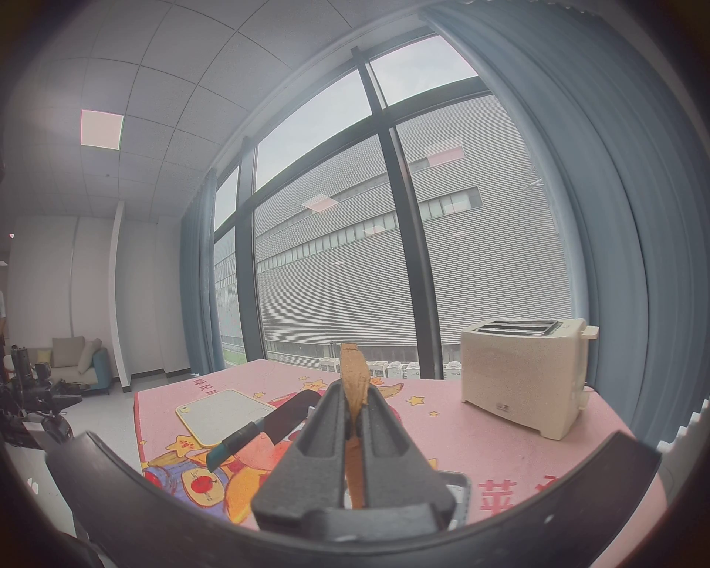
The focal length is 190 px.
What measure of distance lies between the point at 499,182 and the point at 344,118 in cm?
112.3

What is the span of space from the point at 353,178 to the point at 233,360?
222.2 centimetres

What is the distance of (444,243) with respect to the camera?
76.7 cm

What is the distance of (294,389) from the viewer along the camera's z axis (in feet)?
1.657

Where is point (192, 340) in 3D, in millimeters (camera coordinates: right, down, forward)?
(-2295, 799, 2154)

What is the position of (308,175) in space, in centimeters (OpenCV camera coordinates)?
(-33.0, -79.7, 126.4)

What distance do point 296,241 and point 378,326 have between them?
0.827 metres

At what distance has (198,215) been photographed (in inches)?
76.22

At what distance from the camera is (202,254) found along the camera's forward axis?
1.793 meters

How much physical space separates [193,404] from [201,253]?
2030mm

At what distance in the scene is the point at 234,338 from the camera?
6.017 feet

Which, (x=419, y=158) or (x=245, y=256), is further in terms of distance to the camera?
(x=245, y=256)

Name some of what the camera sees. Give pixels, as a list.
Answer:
- bread (353, 382)
- toaster (526, 372)

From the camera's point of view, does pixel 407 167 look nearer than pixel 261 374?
No

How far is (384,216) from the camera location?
965mm

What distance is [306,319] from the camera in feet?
4.251

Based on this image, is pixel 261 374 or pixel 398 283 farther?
pixel 398 283

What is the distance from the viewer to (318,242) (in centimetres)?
121.6
